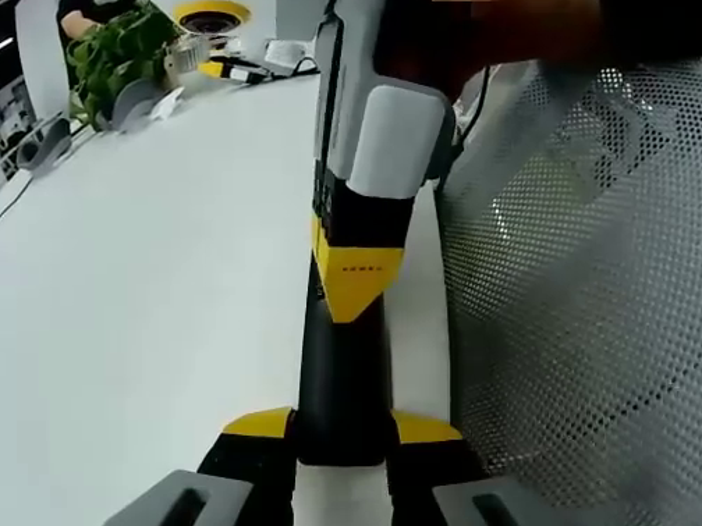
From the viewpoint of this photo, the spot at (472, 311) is 5.8 in away.
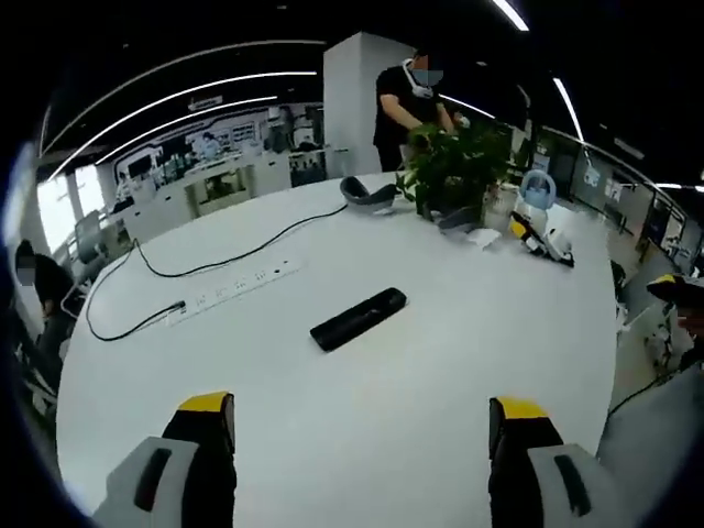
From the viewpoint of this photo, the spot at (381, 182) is 38.0 in away.
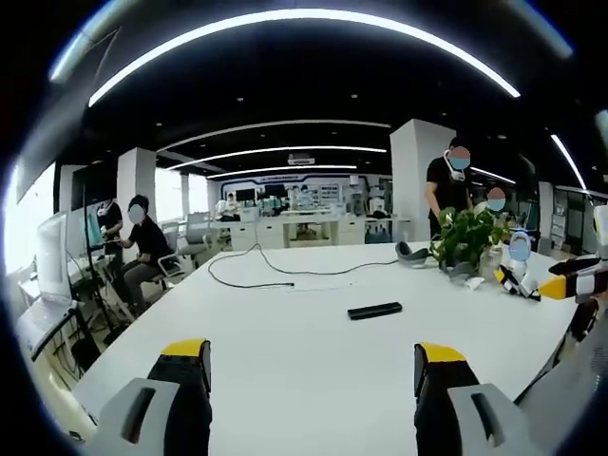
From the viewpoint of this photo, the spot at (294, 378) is 11.4 in away.
